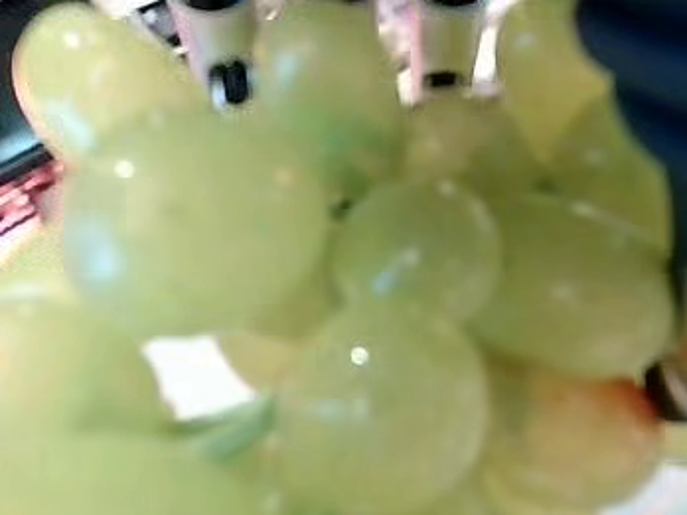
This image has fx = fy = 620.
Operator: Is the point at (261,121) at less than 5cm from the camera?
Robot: No.
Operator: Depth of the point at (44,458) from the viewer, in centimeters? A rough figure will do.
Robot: 6cm.
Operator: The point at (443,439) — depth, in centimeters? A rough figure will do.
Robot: 7cm.
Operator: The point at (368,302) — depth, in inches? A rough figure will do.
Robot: 3in.
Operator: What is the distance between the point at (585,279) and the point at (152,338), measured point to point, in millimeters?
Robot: 53mm.
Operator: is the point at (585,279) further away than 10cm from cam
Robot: No.
